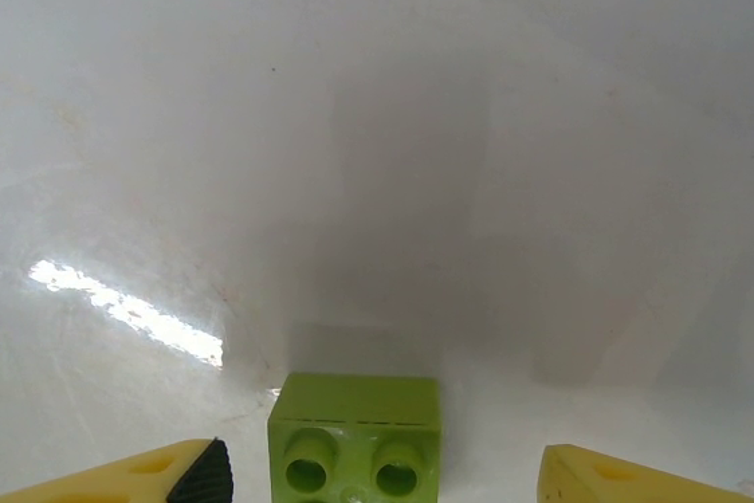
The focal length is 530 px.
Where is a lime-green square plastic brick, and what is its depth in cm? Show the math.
Position in the image: (354, 472)
Endpoints: (270, 469), (439, 475)
Apparent size = sqrt((439 - 270)^2 + (475 - 469)^2) = 169 px
True size: about 3.1 cm
Depth = focal length * true size / apparent size = 530 * 3.1 / 169 = 9.7 cm
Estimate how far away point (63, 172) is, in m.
0.103
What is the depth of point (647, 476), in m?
0.076
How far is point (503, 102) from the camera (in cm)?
9.5
